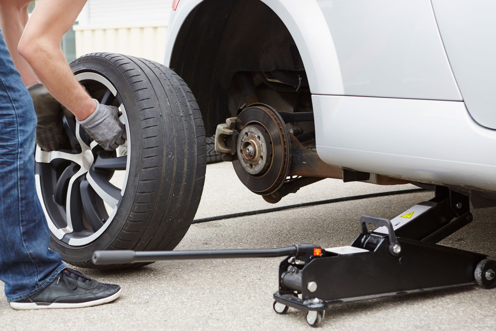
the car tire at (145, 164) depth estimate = 1.96 metres
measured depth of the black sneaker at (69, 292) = 1.87 metres
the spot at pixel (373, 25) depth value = 1.76 metres
